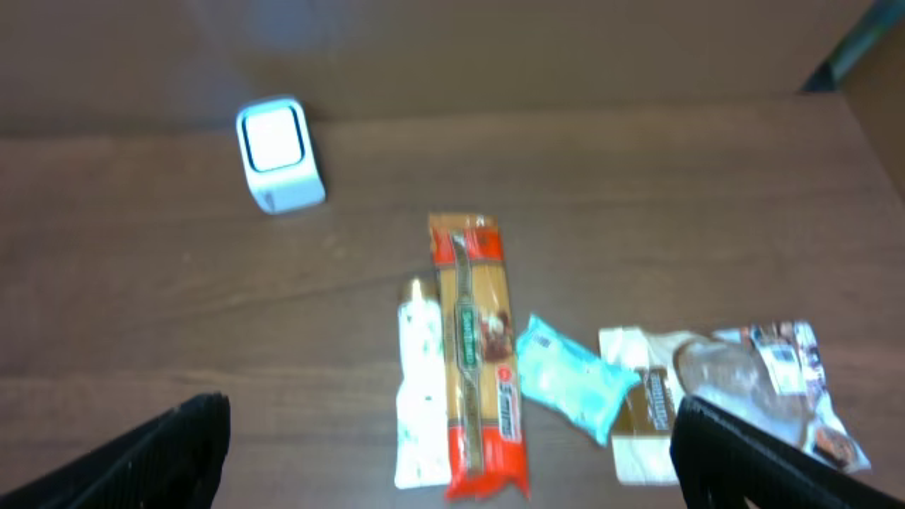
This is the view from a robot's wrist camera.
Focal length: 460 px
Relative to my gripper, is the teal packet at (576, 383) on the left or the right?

right

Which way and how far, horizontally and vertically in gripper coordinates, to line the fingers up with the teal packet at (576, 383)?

right by 131 mm, down by 252 mm

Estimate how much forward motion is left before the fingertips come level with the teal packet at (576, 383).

308 mm

